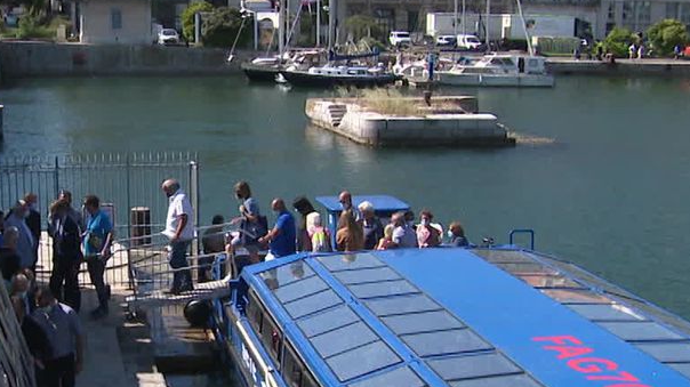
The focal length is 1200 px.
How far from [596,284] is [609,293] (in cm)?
48

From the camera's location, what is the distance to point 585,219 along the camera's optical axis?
33.1 m

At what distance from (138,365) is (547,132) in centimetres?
4149

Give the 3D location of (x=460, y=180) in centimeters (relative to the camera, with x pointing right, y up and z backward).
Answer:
(390, 41, -4059)

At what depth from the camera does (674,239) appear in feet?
98.4

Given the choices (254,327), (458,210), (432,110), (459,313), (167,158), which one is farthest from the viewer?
(432,110)

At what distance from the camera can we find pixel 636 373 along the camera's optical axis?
10.00 m

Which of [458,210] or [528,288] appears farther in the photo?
[458,210]

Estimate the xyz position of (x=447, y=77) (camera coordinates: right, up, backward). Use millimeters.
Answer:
(6702, 7603, -79589)

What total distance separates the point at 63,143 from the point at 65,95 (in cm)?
2234

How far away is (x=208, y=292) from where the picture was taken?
17.8 metres

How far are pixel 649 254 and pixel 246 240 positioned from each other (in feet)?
44.5

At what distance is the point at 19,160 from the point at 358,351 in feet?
105

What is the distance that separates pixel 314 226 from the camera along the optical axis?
59.6 ft

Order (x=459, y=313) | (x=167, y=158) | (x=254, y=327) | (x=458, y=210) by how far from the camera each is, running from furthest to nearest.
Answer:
(x=167, y=158) > (x=458, y=210) > (x=254, y=327) > (x=459, y=313)

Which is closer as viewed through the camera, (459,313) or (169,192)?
(459,313)

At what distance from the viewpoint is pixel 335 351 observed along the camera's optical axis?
11.7 metres

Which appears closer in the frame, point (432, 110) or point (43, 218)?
point (43, 218)

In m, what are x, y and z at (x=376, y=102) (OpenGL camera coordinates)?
(1.34, 3.89, -51.89)

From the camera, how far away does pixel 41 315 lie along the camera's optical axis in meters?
11.9

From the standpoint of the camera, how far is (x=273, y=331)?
13.8 m

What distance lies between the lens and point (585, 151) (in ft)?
161

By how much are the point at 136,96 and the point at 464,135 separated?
1092 inches
